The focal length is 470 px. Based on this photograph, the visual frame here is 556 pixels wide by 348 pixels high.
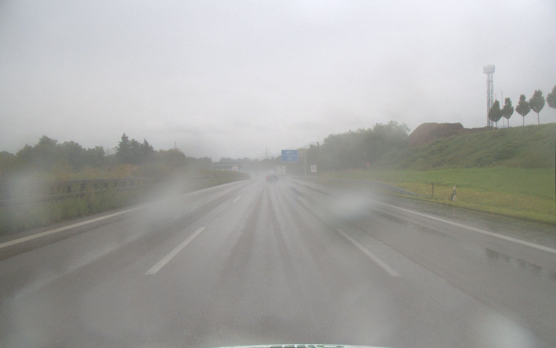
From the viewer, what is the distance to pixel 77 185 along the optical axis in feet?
55.0

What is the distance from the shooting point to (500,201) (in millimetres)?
24662

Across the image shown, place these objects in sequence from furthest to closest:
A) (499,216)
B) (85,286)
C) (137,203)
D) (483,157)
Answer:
(483,157)
(137,203)
(499,216)
(85,286)

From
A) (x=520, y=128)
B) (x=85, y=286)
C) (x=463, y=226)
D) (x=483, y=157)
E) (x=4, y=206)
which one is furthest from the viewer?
(x=520, y=128)

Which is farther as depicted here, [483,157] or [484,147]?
[484,147]

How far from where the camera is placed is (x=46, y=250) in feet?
29.4

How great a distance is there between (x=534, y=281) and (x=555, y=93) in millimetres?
72440

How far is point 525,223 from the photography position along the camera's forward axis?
16.6 metres

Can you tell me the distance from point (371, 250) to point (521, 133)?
67406mm

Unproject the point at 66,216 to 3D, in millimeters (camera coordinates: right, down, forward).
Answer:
(-6900, 1381, 14936)

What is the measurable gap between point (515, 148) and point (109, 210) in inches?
2192

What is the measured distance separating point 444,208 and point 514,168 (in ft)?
98.1

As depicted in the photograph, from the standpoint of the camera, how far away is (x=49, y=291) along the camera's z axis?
591 cm

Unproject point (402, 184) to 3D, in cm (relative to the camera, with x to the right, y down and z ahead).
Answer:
(1146, 120, 4448)

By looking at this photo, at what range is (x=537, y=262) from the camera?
826 centimetres

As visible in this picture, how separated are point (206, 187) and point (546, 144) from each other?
39589 millimetres

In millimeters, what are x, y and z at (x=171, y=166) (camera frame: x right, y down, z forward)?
(-8315, -303, 35040)

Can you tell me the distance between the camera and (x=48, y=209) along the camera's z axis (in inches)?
545

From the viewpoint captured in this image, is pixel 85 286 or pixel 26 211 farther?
pixel 26 211

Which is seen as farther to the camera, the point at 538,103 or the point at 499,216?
the point at 538,103

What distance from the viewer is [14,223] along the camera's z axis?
11.6 meters

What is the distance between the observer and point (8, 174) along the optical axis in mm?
12963

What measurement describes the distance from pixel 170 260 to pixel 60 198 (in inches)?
337
